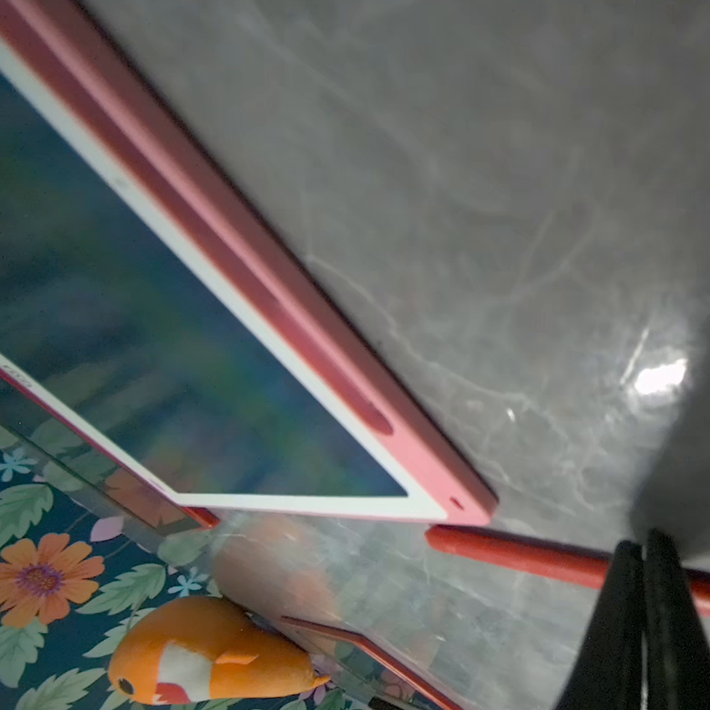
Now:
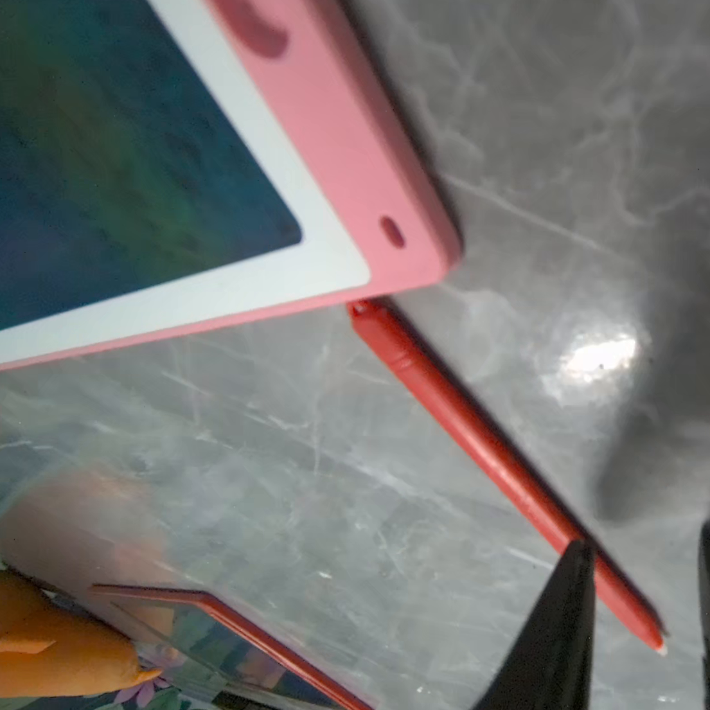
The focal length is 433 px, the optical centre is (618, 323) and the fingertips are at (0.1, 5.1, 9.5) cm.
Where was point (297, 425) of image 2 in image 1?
[413, 558]
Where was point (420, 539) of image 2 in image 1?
[501, 630]
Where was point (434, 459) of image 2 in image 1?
[502, 590]
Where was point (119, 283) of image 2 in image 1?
[304, 490]
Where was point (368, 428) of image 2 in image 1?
[458, 568]
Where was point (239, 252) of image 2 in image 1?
[372, 493]
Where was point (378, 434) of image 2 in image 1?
[465, 572]
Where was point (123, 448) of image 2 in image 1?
[304, 549]
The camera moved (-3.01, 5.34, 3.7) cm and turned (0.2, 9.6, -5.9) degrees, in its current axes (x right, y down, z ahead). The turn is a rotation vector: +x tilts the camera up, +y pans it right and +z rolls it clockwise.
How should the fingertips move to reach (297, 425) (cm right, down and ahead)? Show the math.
Same point in image 1: (413, 558)
Lens distortion: small, but non-square pixels can throw off triangulation
Estimated depth: about 12.4 cm
Right of the camera: about -9.3 cm
Down from the camera: about 2.7 cm
From the fingertips = (right, down, depth) - fingertips = (-9.3, 2.7, 12.4) - (0.1, 5.1, 9.5) = (-9.4, -2.4, 2.9) cm
Would the fingertips close on that exact spot? no
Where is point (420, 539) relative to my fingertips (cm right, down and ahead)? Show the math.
Same point in image 1: (501, 630)
Lens distortion: small, but non-square pixels can throw off triangulation
Estimated depth: about 14.2 cm
Right of the camera: about -6.5 cm
Down from the camera: about 6.6 cm
From the fingertips = (right, down, depth) - fingertips = (-6.5, 6.6, 14.2) - (0.1, 5.1, 9.5) = (-6.6, 1.5, 4.7) cm
Would the fingertips close on that exact spot? no
